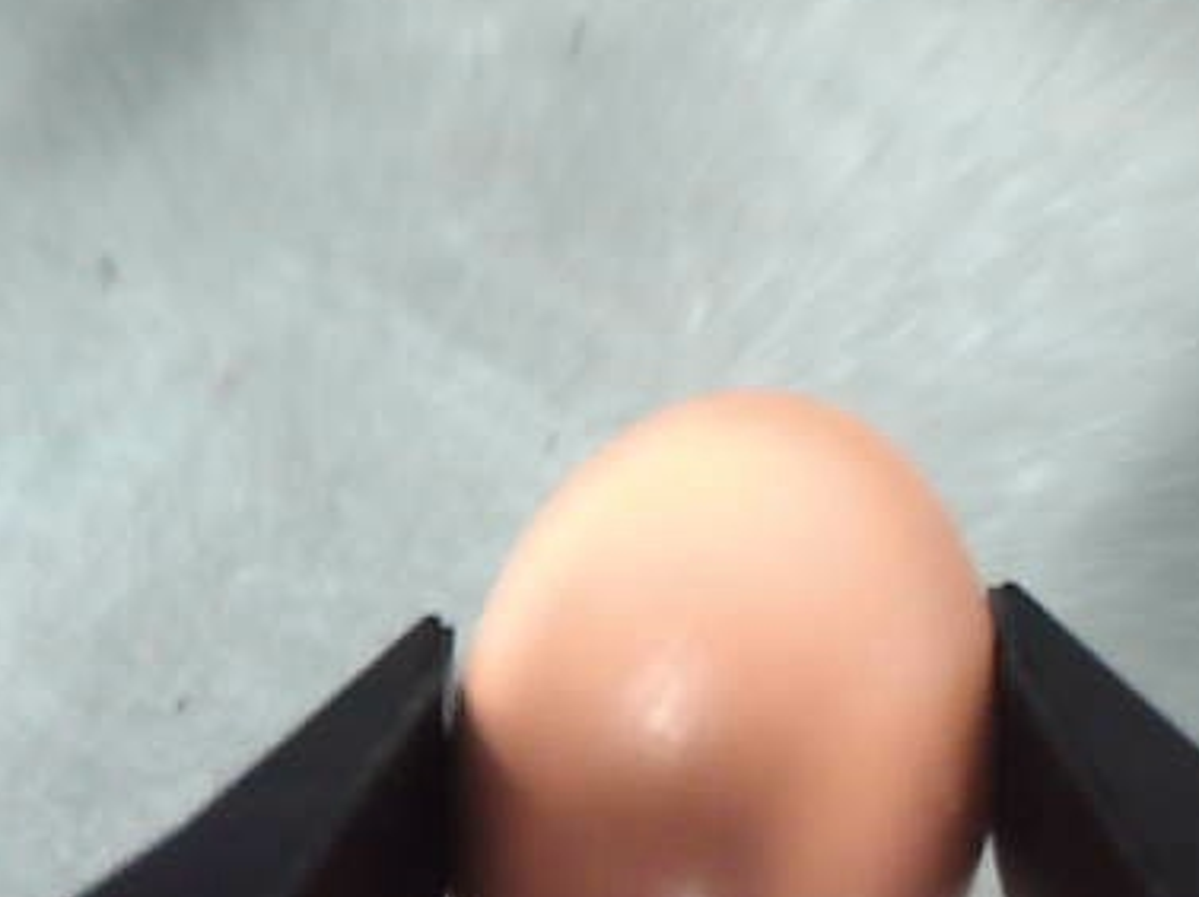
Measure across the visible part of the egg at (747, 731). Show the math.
Real span ≈ 3.7 cm
Opposite edges: (459, 731), (987, 731)
Span in the image = 987 - 459 = 528 px
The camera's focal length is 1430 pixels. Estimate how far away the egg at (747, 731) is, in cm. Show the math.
Distance from the camera = focal length × real span / span in the image = 1430 × 3.7 / 528 = 10.0 cm
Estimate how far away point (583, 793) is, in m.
0.094
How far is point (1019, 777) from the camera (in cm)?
10.0
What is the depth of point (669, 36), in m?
0.326
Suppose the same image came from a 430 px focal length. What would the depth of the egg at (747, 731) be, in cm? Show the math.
Distance from the camera = focal length × real span / span in the image = 430 × 3.7 / 528 = 3.0 cm
